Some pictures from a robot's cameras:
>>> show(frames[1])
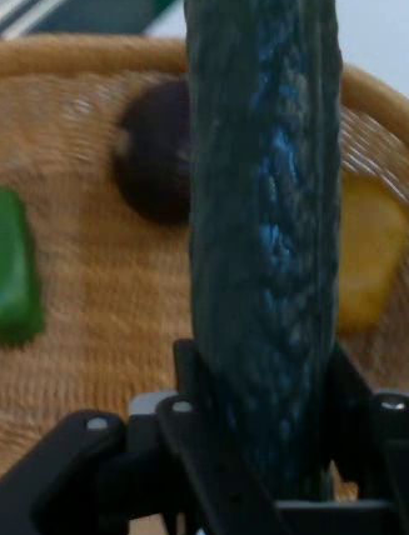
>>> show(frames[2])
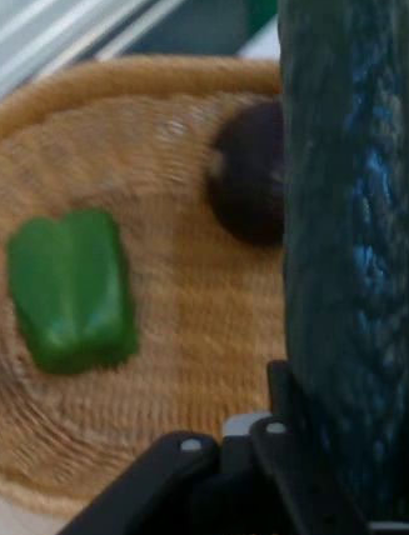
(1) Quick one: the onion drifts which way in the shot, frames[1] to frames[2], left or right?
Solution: right
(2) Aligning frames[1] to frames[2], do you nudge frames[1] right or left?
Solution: right
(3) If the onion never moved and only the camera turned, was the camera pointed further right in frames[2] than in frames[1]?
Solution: no
